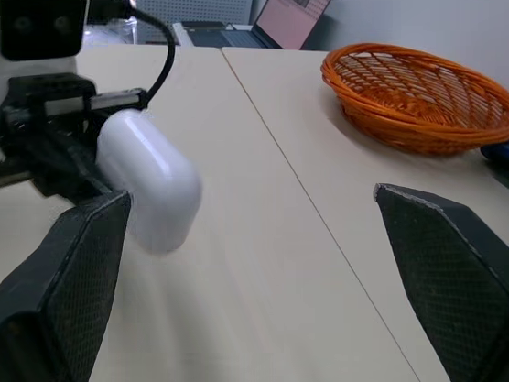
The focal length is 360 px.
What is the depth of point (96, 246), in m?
0.076
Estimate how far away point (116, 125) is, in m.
0.132
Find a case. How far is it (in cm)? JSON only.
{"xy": [147, 180], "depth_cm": 11.8}
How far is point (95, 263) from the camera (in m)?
0.075
